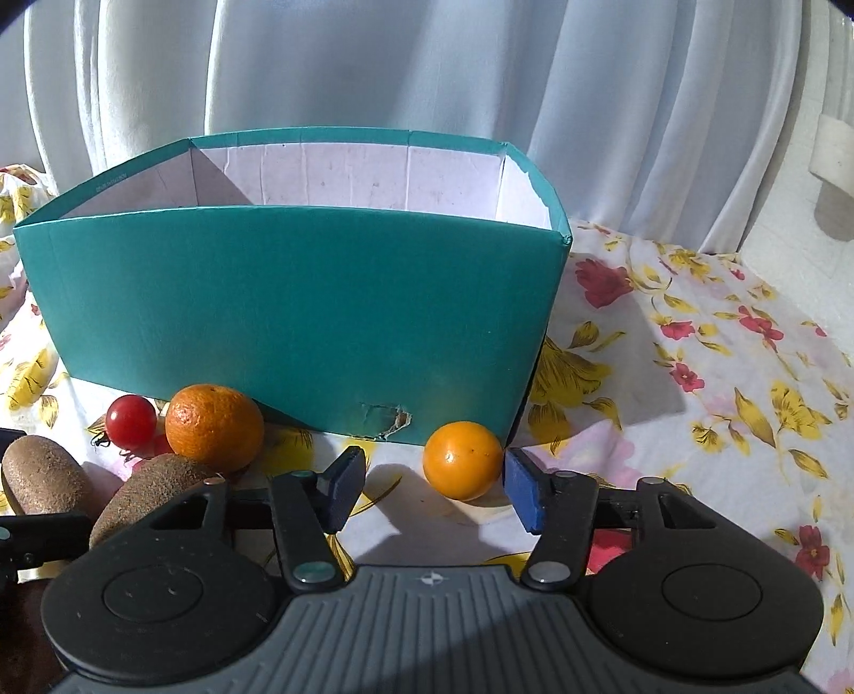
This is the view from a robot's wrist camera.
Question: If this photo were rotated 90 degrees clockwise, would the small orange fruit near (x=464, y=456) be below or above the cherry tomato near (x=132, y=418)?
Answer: below

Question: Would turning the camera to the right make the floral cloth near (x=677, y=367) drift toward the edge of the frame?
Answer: no

